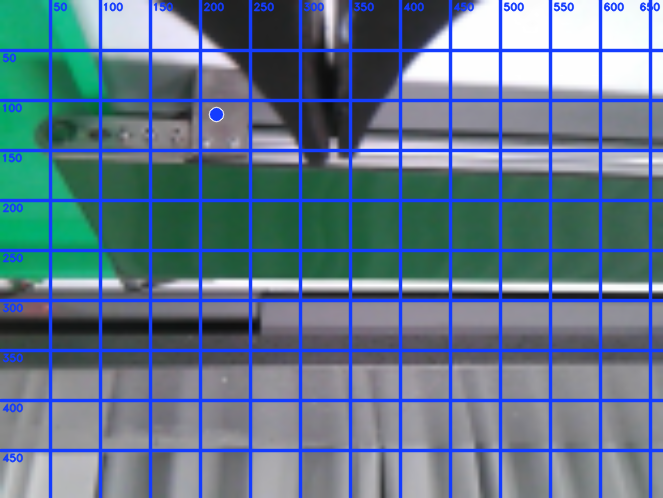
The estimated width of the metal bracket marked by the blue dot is 1.3in.
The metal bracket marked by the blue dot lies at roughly 11.9in from the camera.
